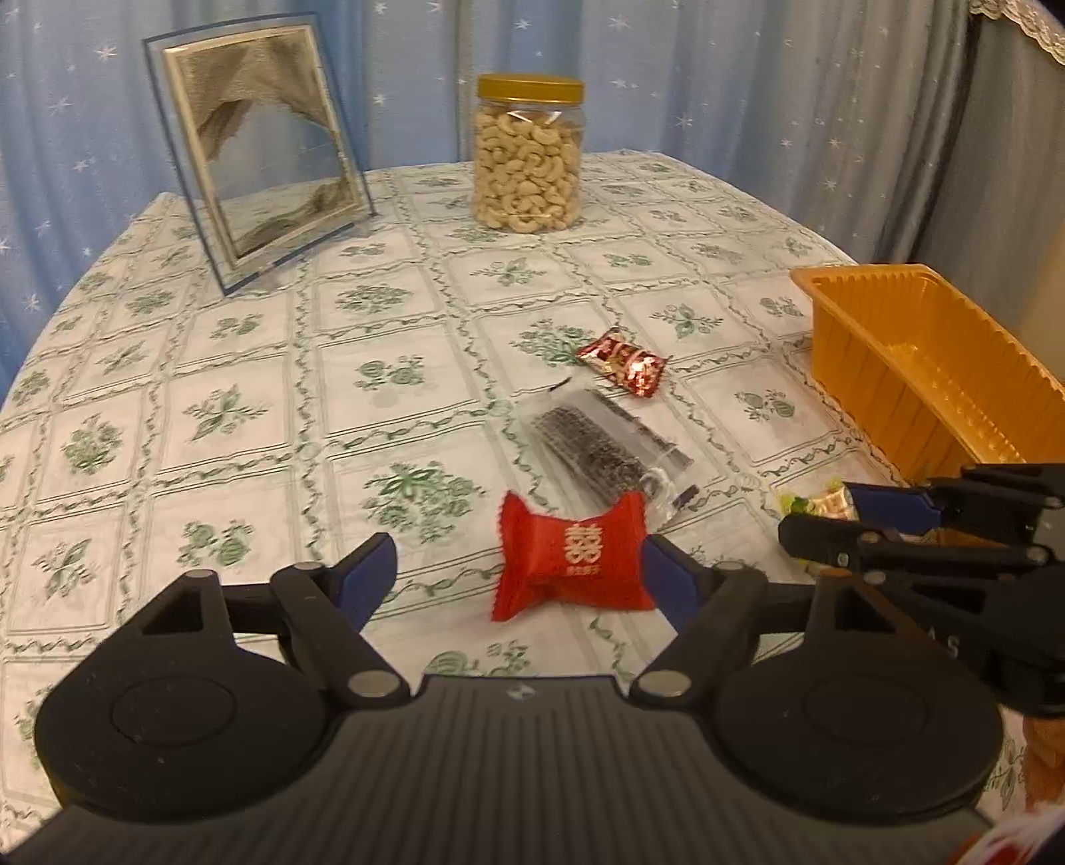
If the photo were rotated 90 degrees clockwise, which would be further right: the red snack packet located at x=586, y=563 or the small candy located at x=616, y=358?

The small candy.

Which of the nut jar or the small candy located at x=616, y=358 would leave less free room in a box after being packed?

The nut jar.

Which would take less wrapping paper to cover completely, the nut jar or the small candy located at x=616, y=358?

The small candy.

